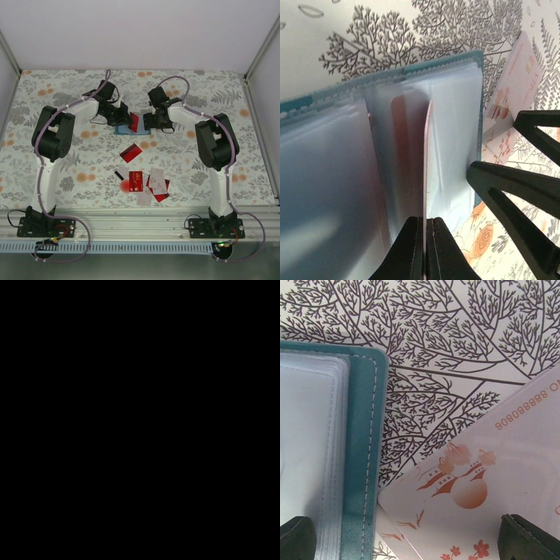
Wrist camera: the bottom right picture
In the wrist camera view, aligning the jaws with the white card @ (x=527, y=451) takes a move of 41 mm to the right and 26 mm up.
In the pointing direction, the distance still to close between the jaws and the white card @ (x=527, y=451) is 12 mm.
